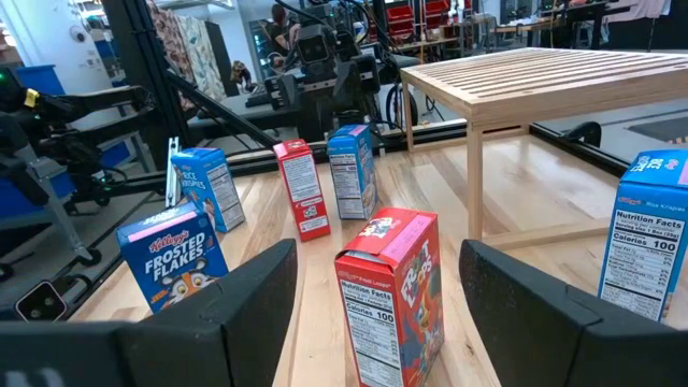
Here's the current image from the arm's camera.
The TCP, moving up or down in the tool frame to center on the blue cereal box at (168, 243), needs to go 0.08 m down.
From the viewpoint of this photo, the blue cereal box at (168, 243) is 0.30 m away.
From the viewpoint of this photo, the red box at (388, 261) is 0.20 m away.
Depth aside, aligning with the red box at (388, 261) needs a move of 0.01 m to the right and 0.05 m down.
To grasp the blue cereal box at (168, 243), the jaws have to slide left.
